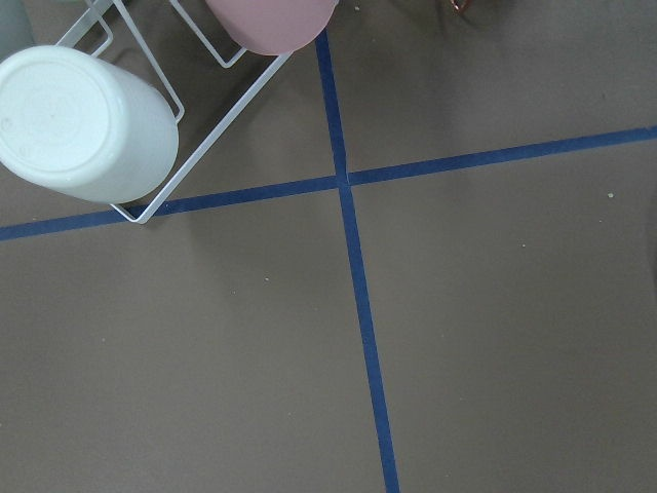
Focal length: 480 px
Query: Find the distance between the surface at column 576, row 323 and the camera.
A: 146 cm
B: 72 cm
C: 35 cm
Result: C
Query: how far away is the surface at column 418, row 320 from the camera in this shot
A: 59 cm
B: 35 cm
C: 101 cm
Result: B
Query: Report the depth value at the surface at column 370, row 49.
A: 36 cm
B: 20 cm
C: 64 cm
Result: A
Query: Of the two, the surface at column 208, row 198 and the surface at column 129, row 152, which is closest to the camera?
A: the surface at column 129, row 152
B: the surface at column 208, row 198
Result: A
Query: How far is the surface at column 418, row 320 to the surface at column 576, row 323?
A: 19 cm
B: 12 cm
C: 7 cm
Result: B
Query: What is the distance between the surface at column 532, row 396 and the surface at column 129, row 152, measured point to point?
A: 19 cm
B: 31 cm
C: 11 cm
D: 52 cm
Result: B
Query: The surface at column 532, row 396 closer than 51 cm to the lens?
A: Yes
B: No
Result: A
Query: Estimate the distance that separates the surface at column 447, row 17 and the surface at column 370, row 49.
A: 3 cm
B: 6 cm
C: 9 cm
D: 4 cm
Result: B
